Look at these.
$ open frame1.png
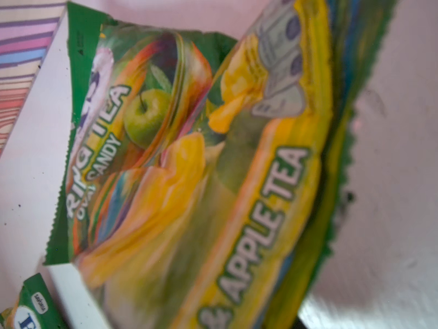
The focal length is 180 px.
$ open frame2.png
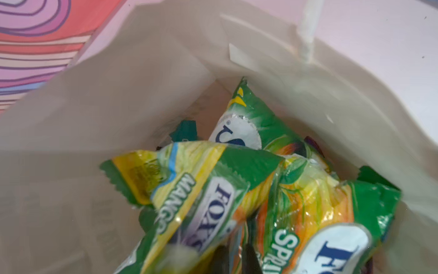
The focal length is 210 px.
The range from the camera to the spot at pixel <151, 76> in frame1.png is 8.1 centimeters.
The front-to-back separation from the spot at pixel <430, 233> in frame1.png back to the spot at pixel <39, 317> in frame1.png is 14.3 centimeters.
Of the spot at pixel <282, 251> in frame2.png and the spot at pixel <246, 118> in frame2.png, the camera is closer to the spot at pixel <282, 251> in frame2.png.
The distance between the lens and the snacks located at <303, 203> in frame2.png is 10.2 centimeters.
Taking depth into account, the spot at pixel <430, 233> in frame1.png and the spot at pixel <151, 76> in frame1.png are 12.0 centimeters apart.
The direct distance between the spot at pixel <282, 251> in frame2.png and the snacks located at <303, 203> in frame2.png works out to 2.5 centimeters.
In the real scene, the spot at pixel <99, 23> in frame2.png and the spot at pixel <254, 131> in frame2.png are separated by 50.0 centimeters, point to point.
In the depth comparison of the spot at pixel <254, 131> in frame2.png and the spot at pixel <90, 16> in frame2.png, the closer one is the spot at pixel <254, 131> in frame2.png.
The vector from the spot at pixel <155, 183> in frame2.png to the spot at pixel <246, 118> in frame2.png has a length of 6.4 centimeters.
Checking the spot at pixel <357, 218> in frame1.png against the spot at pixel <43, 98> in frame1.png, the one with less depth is the spot at pixel <357, 218> in frame1.png.
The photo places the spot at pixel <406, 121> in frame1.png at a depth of 6.4 centimeters.
